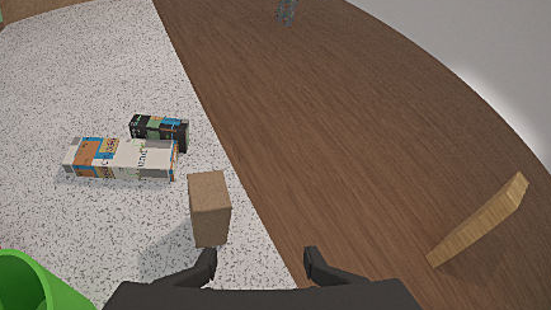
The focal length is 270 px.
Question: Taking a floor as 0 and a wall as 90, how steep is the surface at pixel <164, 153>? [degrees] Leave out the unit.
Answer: 0

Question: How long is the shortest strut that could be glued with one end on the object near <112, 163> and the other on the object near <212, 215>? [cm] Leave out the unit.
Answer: 4.3

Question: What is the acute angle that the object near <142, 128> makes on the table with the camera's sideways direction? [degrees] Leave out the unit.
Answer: 1

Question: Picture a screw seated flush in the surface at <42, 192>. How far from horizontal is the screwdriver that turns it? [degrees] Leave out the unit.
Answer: 90

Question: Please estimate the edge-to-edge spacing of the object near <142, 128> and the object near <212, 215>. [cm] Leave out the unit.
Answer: 7.8

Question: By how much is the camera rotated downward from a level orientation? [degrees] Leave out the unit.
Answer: 45

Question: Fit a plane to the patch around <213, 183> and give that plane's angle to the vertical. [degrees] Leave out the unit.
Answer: 90

